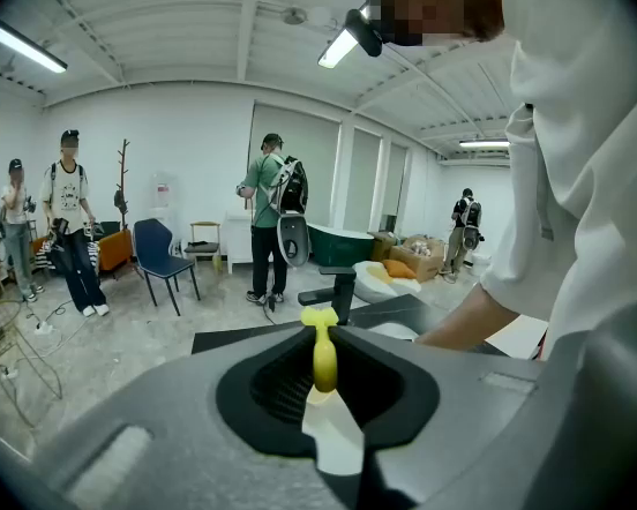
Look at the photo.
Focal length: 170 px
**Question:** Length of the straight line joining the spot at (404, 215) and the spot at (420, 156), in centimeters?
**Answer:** 155.1cm

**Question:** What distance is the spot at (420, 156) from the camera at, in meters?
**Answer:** 3.516m

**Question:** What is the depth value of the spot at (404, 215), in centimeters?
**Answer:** 388.8cm

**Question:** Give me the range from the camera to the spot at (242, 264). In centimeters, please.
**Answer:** 256.6cm

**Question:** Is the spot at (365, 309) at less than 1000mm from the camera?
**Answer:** yes

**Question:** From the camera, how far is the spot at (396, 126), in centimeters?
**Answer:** 279.3cm

